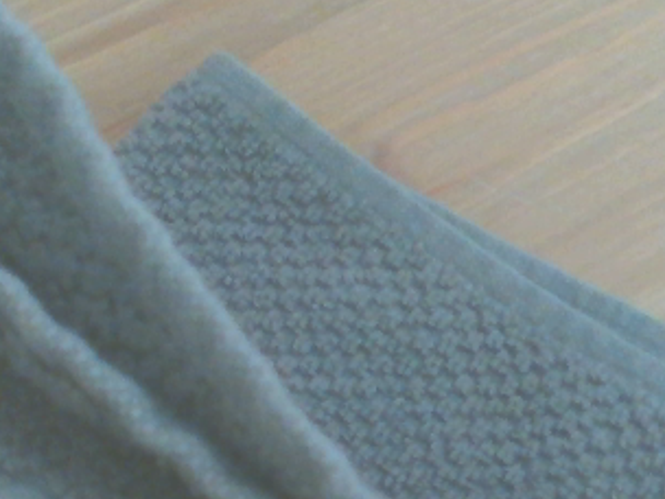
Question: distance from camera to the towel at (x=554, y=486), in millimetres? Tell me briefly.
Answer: 252 mm from the camera.

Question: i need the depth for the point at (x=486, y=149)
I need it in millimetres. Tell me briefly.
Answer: Somewhere near 290 mm.

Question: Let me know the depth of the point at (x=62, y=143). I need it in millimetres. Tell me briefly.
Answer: Maybe 251 mm.

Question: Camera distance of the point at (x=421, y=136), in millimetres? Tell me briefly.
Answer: 291 mm or so.

